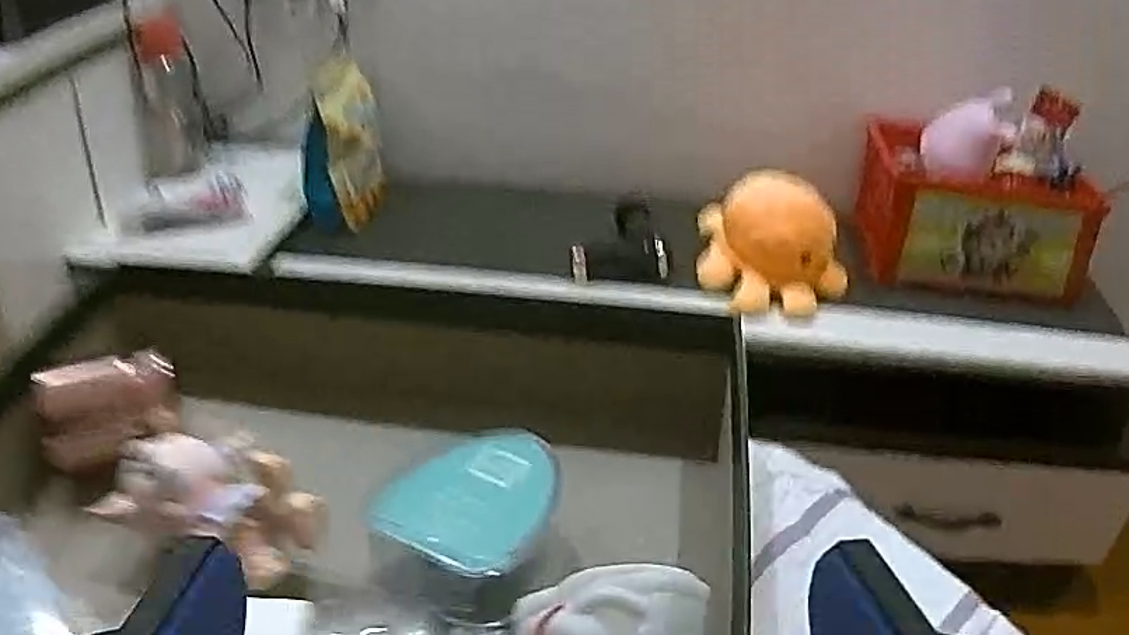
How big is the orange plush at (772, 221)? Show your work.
Real size ~ 16.0 cm
Opposite edges: (771, 305), (774, 171)
Size in the image = sqrt((774 - 771)**2 + (305 - 171)**2) = 134 px
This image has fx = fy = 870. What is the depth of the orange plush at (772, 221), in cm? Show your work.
Distance = focal length * real size / size in the image = 870 * 16.0 / 134 = 103.9 cm
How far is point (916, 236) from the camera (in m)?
1.011
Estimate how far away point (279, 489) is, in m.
0.262
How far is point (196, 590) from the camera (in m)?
0.097
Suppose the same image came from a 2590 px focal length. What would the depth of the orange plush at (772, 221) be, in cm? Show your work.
Distance = focal length * real size / size in the image = 2590 * 16.0 / 134 = 309.3 cm
